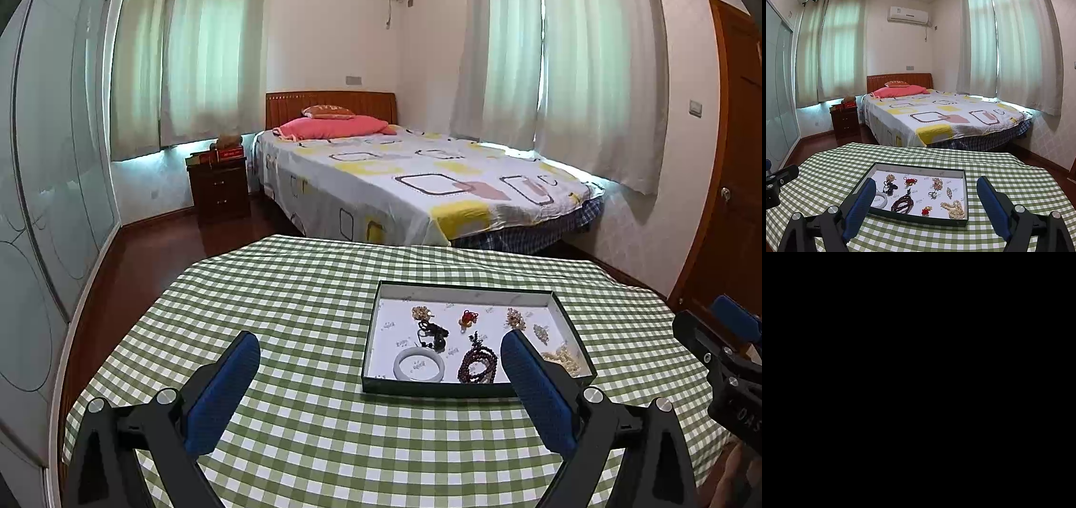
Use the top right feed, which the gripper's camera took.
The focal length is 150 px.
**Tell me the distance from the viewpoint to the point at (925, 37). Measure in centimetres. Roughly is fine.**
About 279 cm.

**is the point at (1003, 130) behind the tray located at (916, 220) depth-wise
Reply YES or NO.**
YES.

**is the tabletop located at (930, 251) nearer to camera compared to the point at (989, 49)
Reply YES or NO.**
YES.

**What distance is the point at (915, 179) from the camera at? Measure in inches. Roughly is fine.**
About 19 in.

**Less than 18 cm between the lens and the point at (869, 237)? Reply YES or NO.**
NO.

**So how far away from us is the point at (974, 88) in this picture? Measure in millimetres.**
About 1992 mm.

